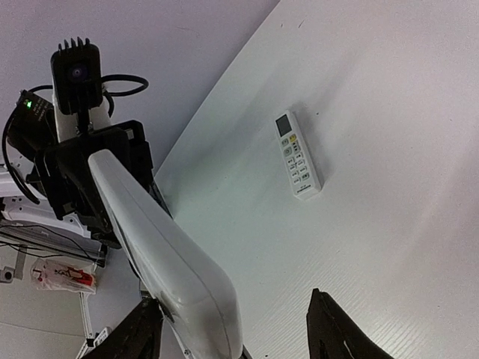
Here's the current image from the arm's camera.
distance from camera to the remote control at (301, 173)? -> 0.338 m
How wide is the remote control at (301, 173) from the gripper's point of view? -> 0.037 m
